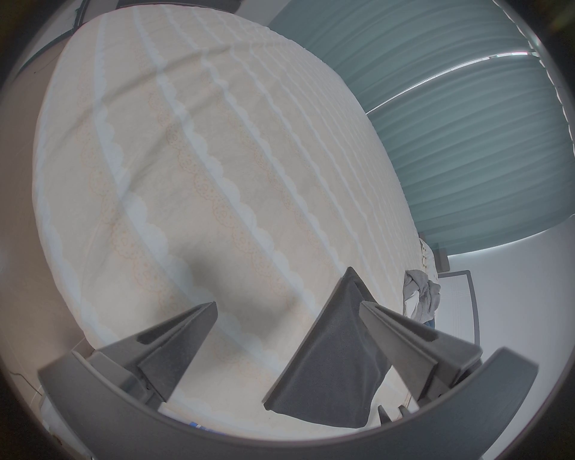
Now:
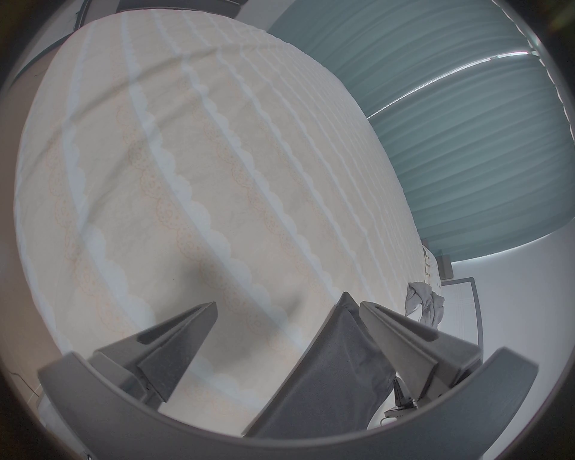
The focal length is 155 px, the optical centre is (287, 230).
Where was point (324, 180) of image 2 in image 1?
[329, 168]
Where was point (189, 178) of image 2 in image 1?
[220, 159]
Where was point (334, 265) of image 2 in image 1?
[339, 242]
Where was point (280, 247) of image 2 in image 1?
[295, 222]
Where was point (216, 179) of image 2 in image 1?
[242, 162]
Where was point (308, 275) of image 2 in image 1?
[318, 248]
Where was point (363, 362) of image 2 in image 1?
[367, 335]
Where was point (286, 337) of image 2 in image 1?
[302, 301]
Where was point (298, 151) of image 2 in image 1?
[306, 142]
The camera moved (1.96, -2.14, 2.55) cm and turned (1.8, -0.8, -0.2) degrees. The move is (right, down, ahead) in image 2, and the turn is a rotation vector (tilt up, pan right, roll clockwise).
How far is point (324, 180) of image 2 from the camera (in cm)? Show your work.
In image 1: (329, 168)
Lens distortion: small
Without the rotation = (329, 168) rotated by (-1.8, 0.8, 0.2) degrees = (331, 174)
Parallax in x = 331 − 324 = 7 px, too small to triangulate
Depth ≈ 24.2 cm
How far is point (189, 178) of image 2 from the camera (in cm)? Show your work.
In image 1: (220, 159)
Lens distortion: too large to triangulate
Depth ≈ 11.5 cm
